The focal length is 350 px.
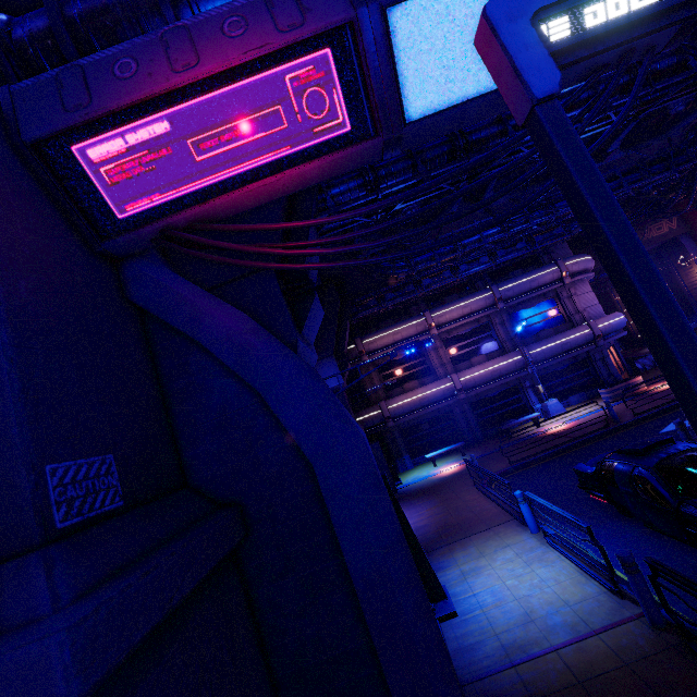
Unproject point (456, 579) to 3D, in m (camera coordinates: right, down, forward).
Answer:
(2.64, 5.63, 8.48)

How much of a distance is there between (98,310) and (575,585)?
9677 millimetres

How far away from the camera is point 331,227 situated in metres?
9.52

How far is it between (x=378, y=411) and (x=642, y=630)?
704 inches

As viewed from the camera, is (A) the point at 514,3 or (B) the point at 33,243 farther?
(B) the point at 33,243

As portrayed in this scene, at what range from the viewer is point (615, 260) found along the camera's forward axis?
97.4 inches

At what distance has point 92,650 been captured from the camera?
2.43 m

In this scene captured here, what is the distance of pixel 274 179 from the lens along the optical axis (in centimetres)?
541

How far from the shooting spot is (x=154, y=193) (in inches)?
206

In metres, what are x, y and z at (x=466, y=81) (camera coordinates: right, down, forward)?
(1.79, -4.06, 5.29)

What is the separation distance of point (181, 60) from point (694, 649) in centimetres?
1033

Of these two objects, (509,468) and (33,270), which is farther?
(509,468)

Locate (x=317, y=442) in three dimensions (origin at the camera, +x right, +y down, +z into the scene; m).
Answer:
(-0.46, 1.40, 5.17)

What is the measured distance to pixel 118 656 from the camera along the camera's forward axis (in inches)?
102

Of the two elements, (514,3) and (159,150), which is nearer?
(514,3)

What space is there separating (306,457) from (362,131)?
503cm

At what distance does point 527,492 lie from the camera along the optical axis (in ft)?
28.3

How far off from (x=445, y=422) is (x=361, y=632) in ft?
65.4

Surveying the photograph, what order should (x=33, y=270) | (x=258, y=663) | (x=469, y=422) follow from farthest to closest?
(x=469, y=422) → (x=258, y=663) → (x=33, y=270)

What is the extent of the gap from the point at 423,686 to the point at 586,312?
2572 cm

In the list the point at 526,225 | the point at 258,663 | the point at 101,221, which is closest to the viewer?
the point at 258,663

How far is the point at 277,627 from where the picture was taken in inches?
200

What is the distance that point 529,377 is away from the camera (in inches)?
925
